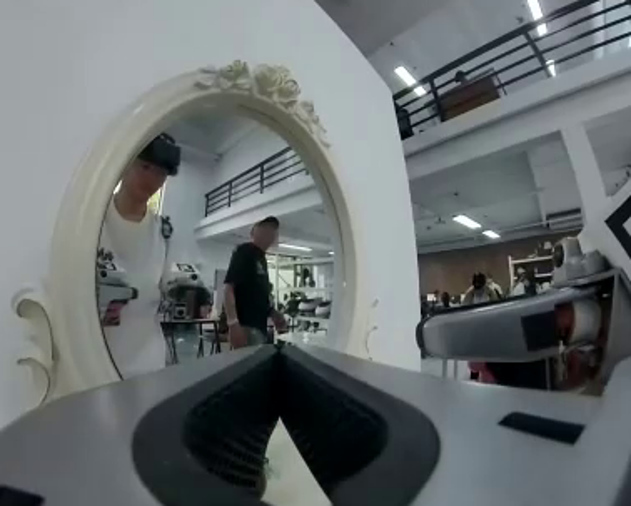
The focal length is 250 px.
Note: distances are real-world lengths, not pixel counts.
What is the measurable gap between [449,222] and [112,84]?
5.73 meters

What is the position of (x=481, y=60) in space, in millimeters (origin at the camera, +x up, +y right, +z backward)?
(2434, 2306, -2505)

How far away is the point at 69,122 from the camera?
0.19 meters

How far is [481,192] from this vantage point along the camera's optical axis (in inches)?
149.07

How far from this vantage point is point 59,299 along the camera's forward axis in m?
0.18

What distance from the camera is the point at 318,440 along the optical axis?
0.08 m

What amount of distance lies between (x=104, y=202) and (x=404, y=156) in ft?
10.58

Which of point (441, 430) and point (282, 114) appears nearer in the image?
point (441, 430)

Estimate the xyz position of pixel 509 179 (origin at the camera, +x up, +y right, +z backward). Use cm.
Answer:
(101.5, 297.4, -328.2)

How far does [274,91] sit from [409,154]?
2.89 metres

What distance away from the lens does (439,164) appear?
263.5 cm

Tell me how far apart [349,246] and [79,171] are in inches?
19.13

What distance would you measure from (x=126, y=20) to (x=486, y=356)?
57.2 centimetres

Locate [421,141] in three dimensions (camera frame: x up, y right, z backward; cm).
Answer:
(128.6, 128.4, -272.0)

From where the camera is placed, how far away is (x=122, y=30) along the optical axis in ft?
0.72

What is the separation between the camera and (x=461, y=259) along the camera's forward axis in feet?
18.77

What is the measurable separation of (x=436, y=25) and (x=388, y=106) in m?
4.41

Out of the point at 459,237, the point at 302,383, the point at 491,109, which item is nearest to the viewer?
the point at 302,383

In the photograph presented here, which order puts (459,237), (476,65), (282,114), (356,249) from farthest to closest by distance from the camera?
(459,237) > (476,65) > (356,249) > (282,114)

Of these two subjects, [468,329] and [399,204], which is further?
[399,204]

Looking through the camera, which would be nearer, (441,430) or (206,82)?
(441,430)

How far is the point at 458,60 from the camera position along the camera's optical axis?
2.54 m

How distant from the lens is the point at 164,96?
0.27 m
